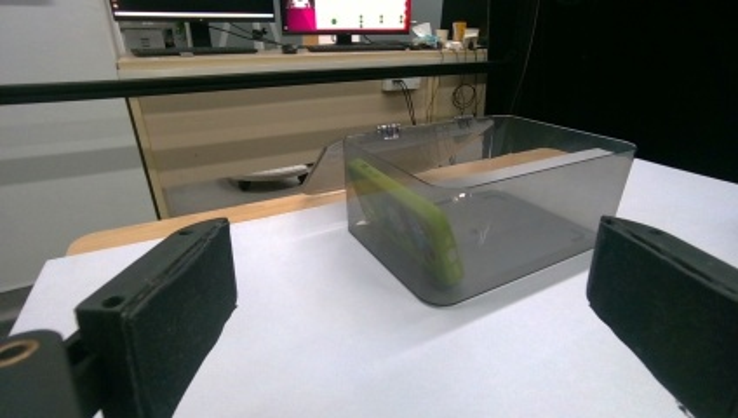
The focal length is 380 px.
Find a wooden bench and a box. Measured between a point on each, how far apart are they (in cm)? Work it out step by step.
Wooden bench: pixel (261, 105), depth ≈ 137.1 cm
Box: pixel (531, 201), depth ≈ 28.3 cm
Offset in the image plane ≈ 63.0 cm
Depth offset = 137.1 - 28.3 = 108.8 cm
Straight-line distance = sqrt(offset in the image plane^2 + depth offset^2) = sqrt(63.0^2 + 108.8^2) = 125.7 cm
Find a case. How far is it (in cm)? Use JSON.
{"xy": [409, 223], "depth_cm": 28.0}
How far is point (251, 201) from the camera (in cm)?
201.0
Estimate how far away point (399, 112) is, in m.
1.635
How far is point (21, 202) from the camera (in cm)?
114.4
